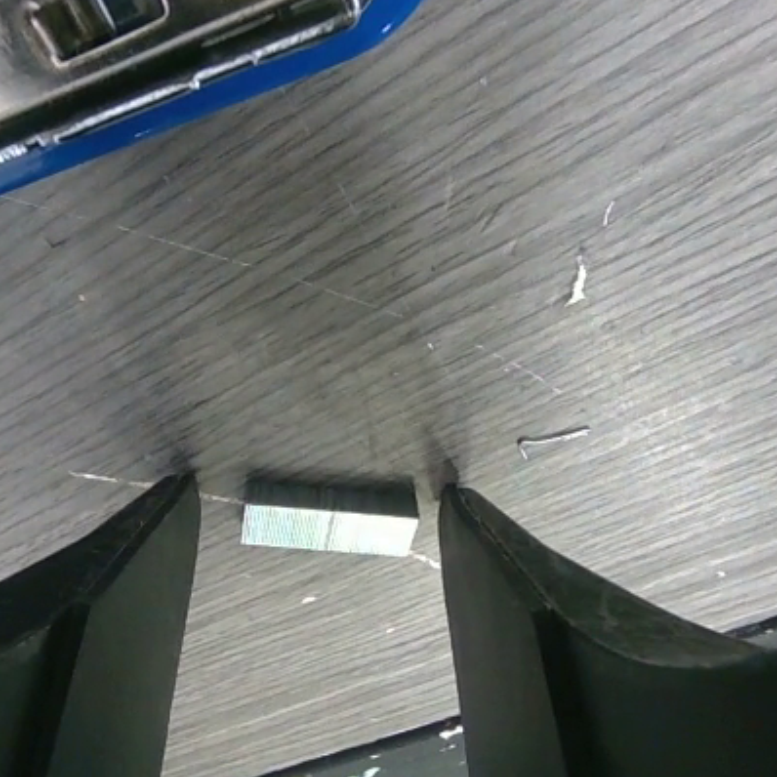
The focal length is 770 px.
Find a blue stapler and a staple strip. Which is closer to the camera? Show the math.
Blue stapler: at (53, 51), depth ≈ 7.3 cm
Staple strip: at (328, 520), depth ≈ 15.3 cm
Depths: 7.3 < 15.3
Answer: blue stapler
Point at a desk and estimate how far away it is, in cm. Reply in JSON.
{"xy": [678, 229], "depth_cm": 11.6}
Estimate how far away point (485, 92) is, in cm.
10.3
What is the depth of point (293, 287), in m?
0.122
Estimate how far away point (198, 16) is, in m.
0.071
